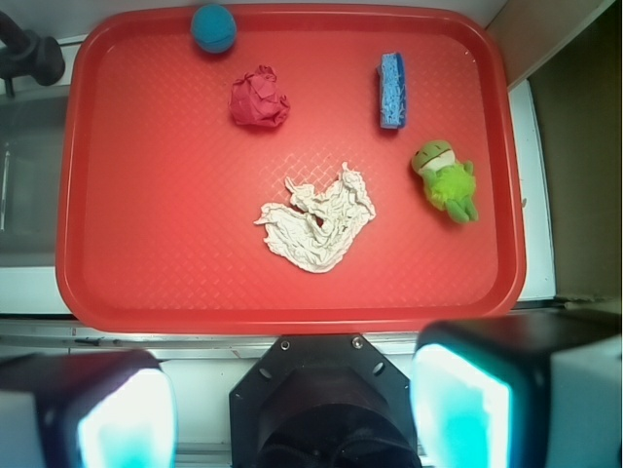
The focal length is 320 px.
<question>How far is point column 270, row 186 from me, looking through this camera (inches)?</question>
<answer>12.5 in</answer>
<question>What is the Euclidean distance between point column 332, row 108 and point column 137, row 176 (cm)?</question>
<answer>20.7 cm</answer>
